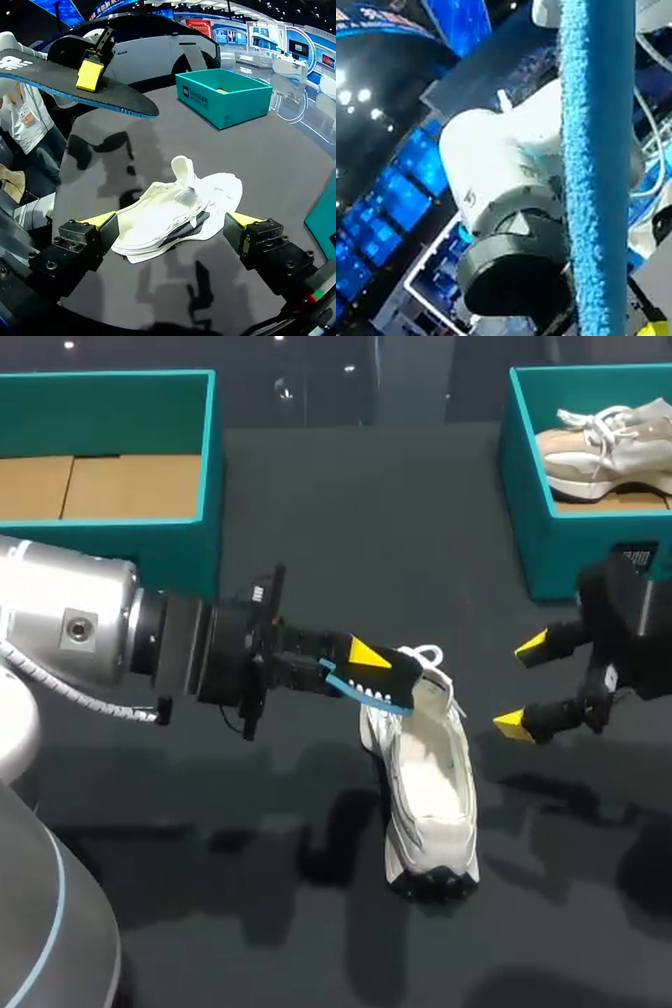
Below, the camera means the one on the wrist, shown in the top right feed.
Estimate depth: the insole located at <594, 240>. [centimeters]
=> 5.0 cm
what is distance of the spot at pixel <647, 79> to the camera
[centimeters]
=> 246.1 cm
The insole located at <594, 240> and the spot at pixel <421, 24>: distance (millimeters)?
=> 5576 mm
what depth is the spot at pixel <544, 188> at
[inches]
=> 13.2 in
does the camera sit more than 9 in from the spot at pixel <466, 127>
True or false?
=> true
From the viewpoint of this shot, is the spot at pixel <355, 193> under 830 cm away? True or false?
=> true
